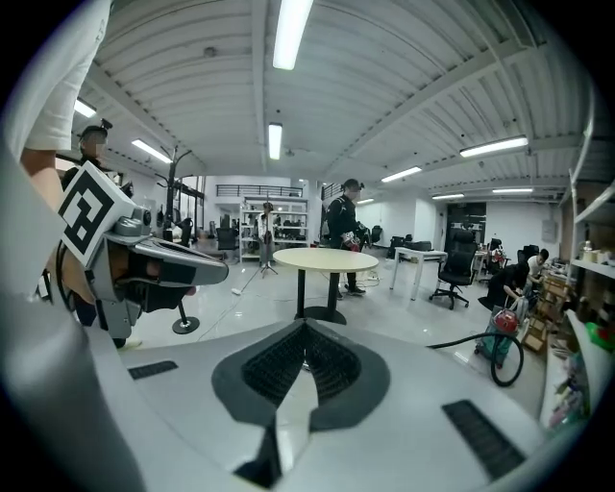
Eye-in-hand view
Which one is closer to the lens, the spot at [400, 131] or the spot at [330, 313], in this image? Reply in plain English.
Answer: The spot at [330, 313] is the nearer one.
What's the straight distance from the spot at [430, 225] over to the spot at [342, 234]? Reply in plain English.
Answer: About 5.06m.
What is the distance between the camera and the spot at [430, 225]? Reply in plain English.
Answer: Maybe 4.49m.
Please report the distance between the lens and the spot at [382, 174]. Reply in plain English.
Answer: The camera is 3.85m from the spot at [382, 174].
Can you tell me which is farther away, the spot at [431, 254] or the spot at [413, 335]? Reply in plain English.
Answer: The spot at [431, 254] is further.
